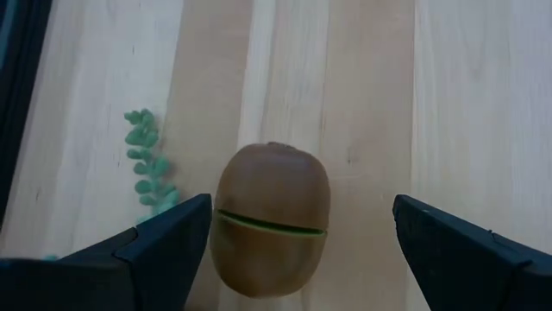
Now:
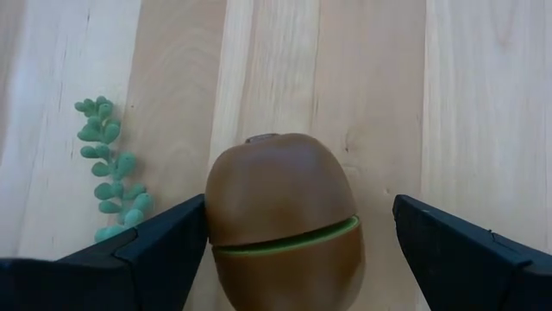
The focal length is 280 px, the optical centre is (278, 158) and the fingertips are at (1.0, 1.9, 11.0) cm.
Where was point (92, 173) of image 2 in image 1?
[134, 171]
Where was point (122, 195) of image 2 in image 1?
[157, 191]
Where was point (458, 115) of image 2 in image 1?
[440, 133]
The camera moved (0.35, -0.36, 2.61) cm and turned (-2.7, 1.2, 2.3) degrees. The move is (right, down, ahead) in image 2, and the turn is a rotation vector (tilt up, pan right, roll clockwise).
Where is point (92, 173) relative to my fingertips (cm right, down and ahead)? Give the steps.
Same point in image 1: (134, 171)
Lens distortion: small
With the camera's turn undone = (134, 171) rotated by (2.7, -1.2, -2.3) degrees = (127, 164)
Shift in x = 127 - 92 = 35 px
Pixels from centre = 127 - 278 = -151 px
Depth = (focal length * move right - pixels from centre * move ahead) / shift = (280 * 0.35 - (-151) * 2.61) / 35 = (98 - (-394.11)) / 35 = 492.11 / 35 = 14.1 cm
Right of the camera = (x - centre x) * depth / focal length = (92 - 278) * 14.1 / 280 = -9.4 cm
Down from the camera = (y - centre y) * depth / focal length = (173 - 158) * 14.1 / 280 = 0.8 cm
Offset = (right, down, depth) - fingertips = (-9.4, 0.8, 14.1) - (1.0, 1.9, 11.0) = (-10.4, -1.1, 3.1) cm
Would the fingertips close on that exact spot? no
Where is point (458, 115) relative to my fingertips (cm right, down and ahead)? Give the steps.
Same point in image 1: (440, 133)
Lens distortion: small
With the camera's turn undone = (440, 133) rotated by (2.7, -1.2, -2.3) degrees = (432, 114)
Shift in x = 432 - 458 = -26 px
Pixels from centre = 432 - 278 = 154 px
Depth = (focal length * move right - pixels from centre * move ahead) / shift = (280 * 0.35 - 154 * 2.61) / (-26) = (98 - 401.94) / (-26) = -303.94 / (-26) = 11.7 cm
Right of the camera = (x - centre x) * depth / focal length = (458 - 278) * 11.7 / 280 = 7.5 cm
Down from the camera = (y - centre y) * depth / focal length = (115 - 158) * 11.7 / 280 = -1.8 cm
Offset = (right, down, depth) - fingertips = (7.5, -1.8, 11.7) - (1.0, 1.9, 11.0) = (6.5, -3.7, 0.7) cm
Would the fingertips close on that exact spot? no
